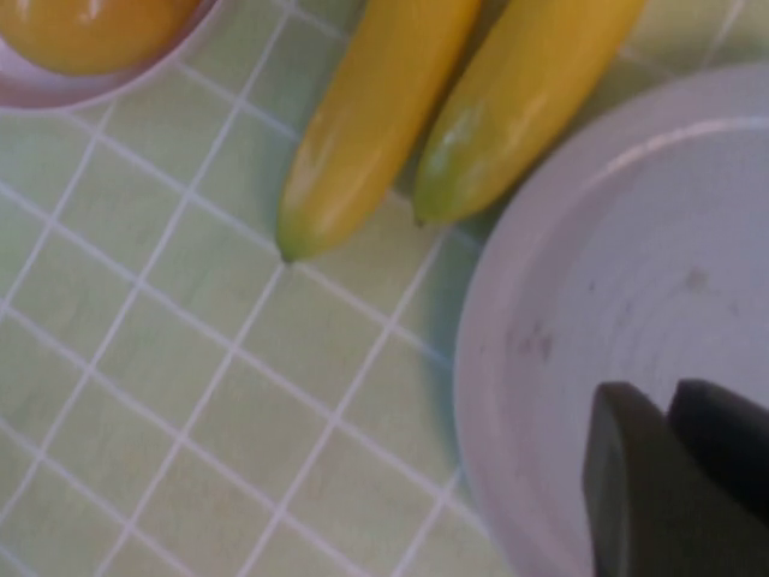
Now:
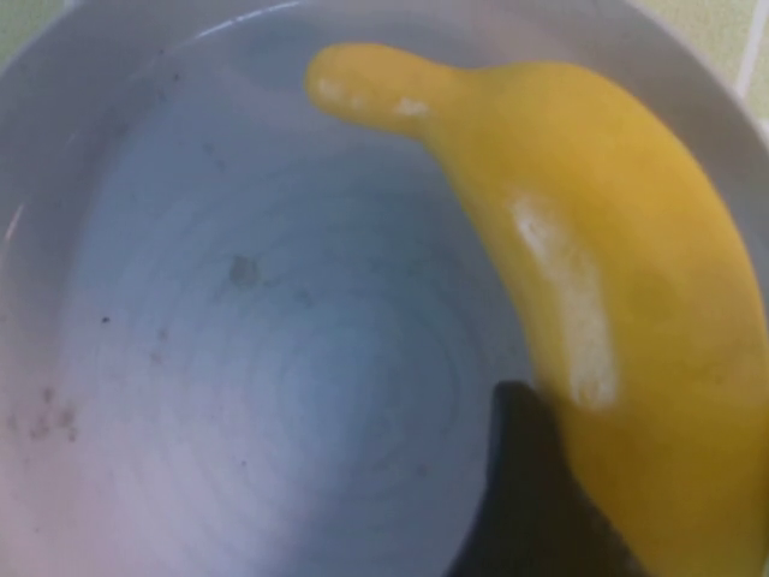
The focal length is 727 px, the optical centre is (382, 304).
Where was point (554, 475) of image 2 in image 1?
on the gripper
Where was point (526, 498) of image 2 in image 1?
on the gripper
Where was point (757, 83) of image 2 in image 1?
out of view
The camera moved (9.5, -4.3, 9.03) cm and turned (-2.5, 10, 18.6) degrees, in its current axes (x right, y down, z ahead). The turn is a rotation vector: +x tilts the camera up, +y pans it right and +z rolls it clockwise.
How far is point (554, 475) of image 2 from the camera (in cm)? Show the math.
In image 1: it moves with the camera, so can't triangulate
Depth ≈ 8.6 cm
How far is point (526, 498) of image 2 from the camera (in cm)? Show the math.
In image 1: it moves with the camera, so can't triangulate
Depth ≈ 8.1 cm
